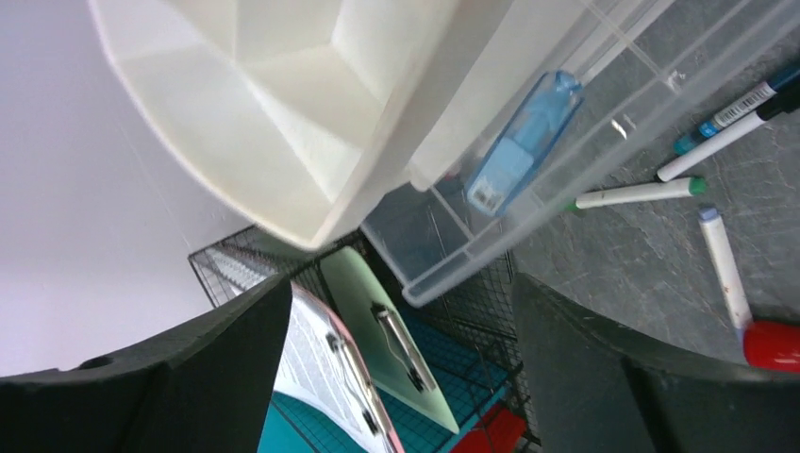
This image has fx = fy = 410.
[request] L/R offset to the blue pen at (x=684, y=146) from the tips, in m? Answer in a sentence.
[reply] Seen from the wrist camera, the blue pen at (x=684, y=146) is offset from the fingertips by 0.187 metres right.
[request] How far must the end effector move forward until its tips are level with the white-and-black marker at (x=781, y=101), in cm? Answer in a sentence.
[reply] The approach-axis offset between the TCP and the white-and-black marker at (x=781, y=101) is 11.4 centimetres.
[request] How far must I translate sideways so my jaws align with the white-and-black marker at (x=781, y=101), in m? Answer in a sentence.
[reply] The sideways correction needed to align the end effector with the white-and-black marker at (x=781, y=101) is 0.210 metres right.
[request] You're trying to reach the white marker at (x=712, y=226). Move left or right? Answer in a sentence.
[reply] With respect to the fingers, the white marker at (x=712, y=226) is located on the right.
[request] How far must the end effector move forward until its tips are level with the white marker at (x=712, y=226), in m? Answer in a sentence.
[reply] The forward offset of the white marker at (x=712, y=226) from the gripper's fingertips along the gripper's axis is 0.094 metres.
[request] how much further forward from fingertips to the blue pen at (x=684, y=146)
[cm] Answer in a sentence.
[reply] For the fingertips to be even with the blue pen at (x=684, y=146), the arm must advance 13.0 centimetres.
